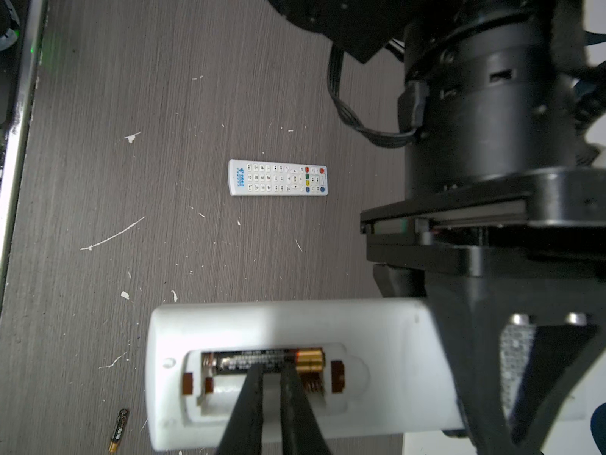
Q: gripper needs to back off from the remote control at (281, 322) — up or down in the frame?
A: down
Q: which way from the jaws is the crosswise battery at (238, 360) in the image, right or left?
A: left
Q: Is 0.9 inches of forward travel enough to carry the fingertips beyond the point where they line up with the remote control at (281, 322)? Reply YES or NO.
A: YES
